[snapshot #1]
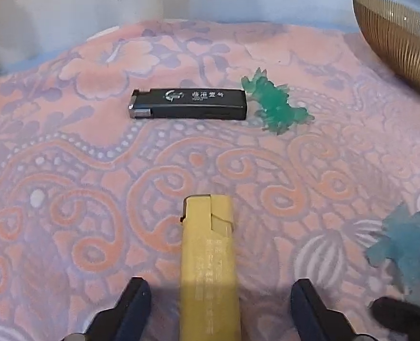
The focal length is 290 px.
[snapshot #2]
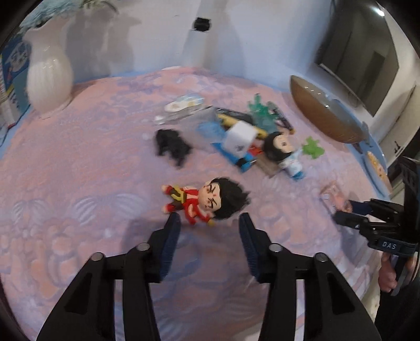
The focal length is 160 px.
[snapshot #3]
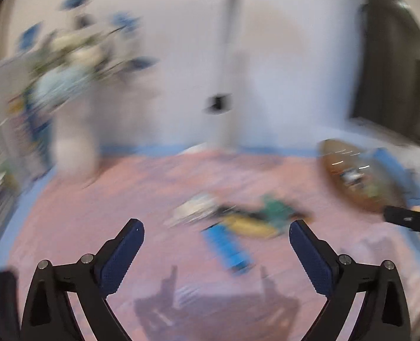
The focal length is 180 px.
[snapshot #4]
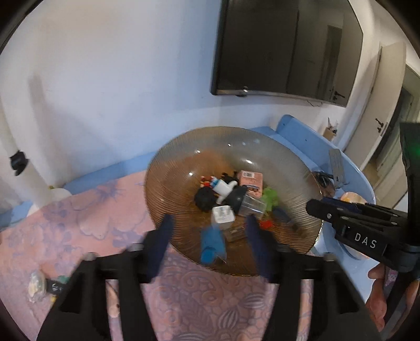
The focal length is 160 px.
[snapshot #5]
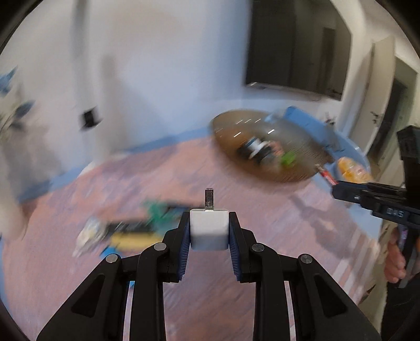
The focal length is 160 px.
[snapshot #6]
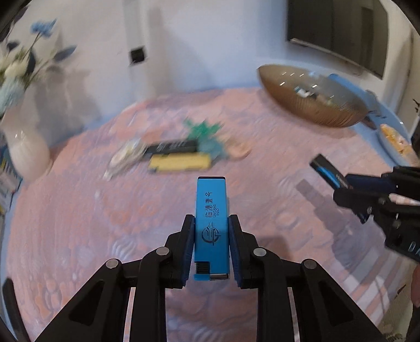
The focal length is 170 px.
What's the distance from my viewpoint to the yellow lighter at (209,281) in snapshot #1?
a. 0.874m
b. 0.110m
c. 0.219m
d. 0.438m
b.

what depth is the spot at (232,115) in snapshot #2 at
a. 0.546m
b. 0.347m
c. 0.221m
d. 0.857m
c.

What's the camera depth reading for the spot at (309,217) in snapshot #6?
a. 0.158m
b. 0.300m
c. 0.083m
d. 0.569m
a.

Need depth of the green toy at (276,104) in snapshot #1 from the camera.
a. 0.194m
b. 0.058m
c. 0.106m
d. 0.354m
a.

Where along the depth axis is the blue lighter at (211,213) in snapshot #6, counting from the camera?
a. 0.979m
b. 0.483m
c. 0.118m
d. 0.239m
c.

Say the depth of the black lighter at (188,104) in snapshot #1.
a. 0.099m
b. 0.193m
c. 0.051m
b.

